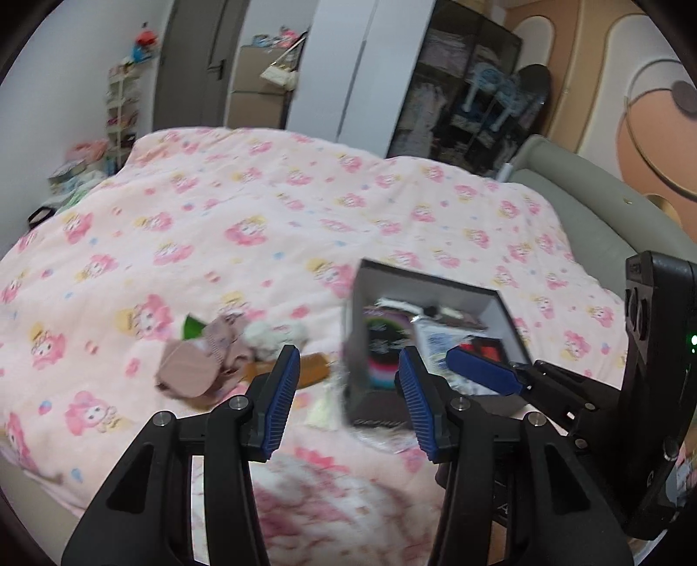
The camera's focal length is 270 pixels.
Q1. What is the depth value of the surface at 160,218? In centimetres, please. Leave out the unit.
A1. 52.7

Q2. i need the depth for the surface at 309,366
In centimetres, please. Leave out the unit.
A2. 36.1

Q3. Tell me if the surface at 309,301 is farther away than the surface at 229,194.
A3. no

